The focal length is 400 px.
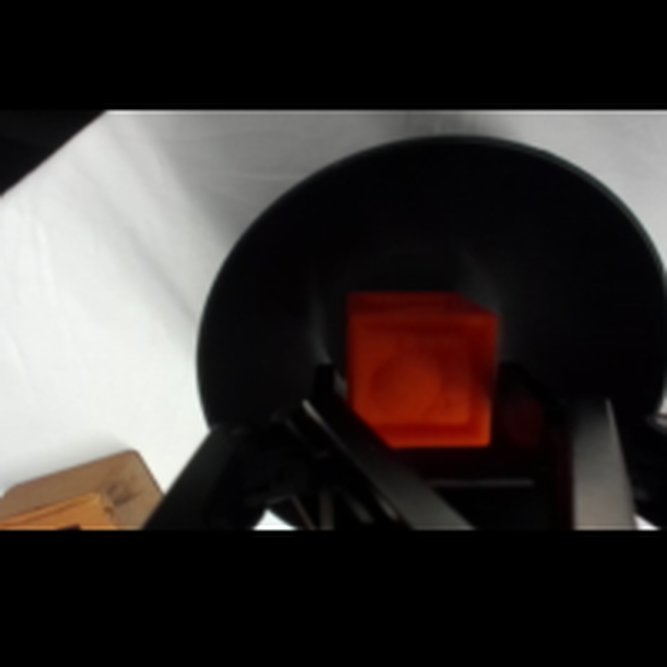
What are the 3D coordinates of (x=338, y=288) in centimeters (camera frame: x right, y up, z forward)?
(0.2, 2.2, 19.8)

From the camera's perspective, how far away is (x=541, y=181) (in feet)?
0.44

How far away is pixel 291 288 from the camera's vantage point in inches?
7.33

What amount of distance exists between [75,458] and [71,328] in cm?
8.5

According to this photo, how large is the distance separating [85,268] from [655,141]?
272mm

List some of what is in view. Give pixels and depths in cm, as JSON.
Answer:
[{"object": "red cube", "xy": [421, 368], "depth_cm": 13.6}, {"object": "black bowl", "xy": [265, 305], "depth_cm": 17.5}]

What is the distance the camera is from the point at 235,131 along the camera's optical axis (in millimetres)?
179

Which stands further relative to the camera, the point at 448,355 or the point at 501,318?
the point at 501,318

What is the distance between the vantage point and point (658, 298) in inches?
5.33

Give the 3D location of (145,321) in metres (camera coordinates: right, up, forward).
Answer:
(-0.099, 0.006, 0.213)

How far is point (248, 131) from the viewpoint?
0.586 feet

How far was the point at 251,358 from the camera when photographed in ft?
0.58

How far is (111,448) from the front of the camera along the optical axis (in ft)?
0.80

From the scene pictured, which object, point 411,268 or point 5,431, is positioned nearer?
point 411,268

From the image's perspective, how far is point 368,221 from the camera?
179 millimetres

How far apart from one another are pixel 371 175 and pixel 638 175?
128mm

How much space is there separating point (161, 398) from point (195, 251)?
0.287ft

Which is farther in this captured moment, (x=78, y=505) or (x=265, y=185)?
(x=78, y=505)
